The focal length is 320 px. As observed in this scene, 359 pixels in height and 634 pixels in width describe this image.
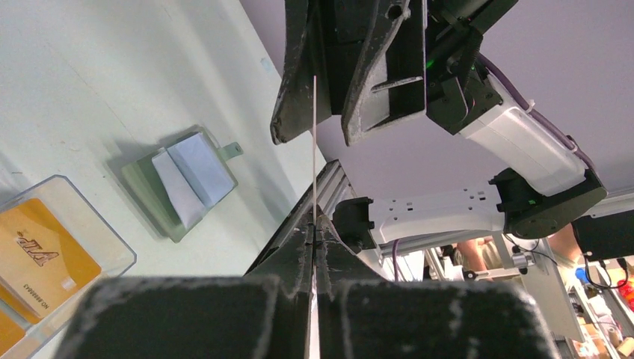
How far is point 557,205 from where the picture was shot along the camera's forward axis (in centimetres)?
39.7

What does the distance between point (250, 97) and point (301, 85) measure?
44.3 cm

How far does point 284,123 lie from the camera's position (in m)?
0.19

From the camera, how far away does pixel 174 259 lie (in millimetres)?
380

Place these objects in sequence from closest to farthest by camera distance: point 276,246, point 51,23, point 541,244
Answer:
1. point 51,23
2. point 276,246
3. point 541,244

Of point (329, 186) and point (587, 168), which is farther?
point (329, 186)

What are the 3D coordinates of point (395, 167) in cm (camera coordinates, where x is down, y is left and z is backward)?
(-3.1, -19.6, -82.7)

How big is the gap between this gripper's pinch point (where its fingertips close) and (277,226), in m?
0.43

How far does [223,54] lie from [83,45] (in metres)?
0.25

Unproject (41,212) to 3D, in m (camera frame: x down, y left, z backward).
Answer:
(0.028, 0.240, -0.275)

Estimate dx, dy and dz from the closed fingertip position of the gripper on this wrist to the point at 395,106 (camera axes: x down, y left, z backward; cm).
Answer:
(-6.6, -5.0, -5.5)

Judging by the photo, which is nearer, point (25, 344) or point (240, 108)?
point (25, 344)

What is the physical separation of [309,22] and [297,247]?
6.68 inches

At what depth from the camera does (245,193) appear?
52.2 centimetres

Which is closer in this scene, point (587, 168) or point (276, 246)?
point (587, 168)

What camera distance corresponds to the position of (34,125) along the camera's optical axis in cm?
30.2

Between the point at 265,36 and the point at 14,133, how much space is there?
583 mm

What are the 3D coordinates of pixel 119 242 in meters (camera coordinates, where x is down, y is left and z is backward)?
(0.065, 0.208, -0.332)

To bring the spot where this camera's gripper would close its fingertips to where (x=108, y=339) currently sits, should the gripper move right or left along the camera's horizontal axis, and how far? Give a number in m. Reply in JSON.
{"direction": "left", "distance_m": 0.018}

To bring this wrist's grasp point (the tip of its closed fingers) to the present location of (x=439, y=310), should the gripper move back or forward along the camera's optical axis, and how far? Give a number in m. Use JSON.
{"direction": "back", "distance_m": 0.118}

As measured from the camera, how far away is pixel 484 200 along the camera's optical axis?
1.500 feet

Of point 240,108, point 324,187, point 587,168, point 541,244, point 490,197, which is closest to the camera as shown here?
point 587,168

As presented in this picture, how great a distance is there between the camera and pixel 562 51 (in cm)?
59.1

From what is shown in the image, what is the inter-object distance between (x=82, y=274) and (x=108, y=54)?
26.4cm

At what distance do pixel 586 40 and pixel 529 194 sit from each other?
0.37 metres

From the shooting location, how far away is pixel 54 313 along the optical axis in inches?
10.43

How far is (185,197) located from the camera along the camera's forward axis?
16.30 inches
